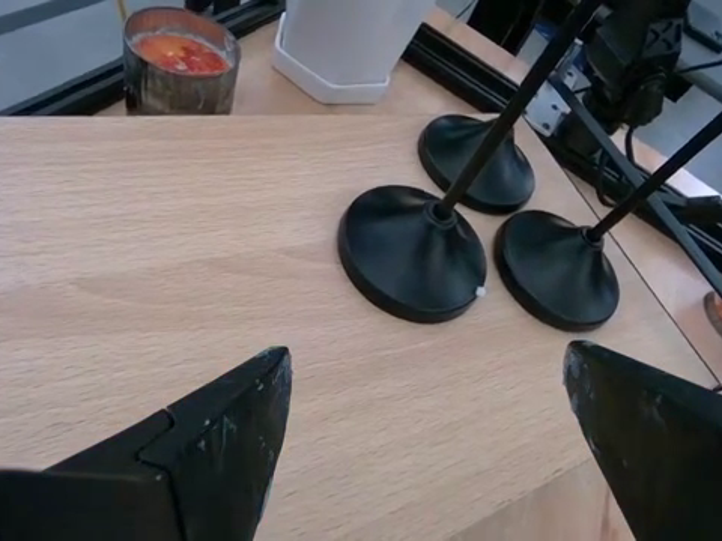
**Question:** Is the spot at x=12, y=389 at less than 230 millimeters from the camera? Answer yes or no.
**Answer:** Yes.

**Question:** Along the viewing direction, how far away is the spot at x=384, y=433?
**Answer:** 167 millimeters.

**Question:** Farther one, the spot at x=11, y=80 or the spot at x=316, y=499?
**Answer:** The spot at x=11, y=80.

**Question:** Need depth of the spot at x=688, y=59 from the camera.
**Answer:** 752 millimeters.

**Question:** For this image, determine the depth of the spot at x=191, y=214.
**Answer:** 191 millimeters.

